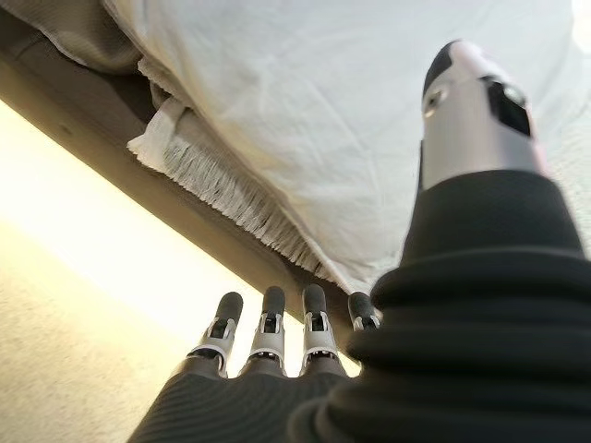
From the camera, how far is the spot at column 45, row 59 in centimetres? Reply in plain English. I'd say 24.1 centimeters.
Say which is nearer to the lens: the spot at column 121, row 179 or the spot at column 455, row 26. Reply in plain English. The spot at column 455, row 26 sits closer.
What margin of depth does the spot at column 246, row 329 have over the spot at column 248, row 71 in centimetres? Reply in plain English. Looks like 19.5 centimeters.
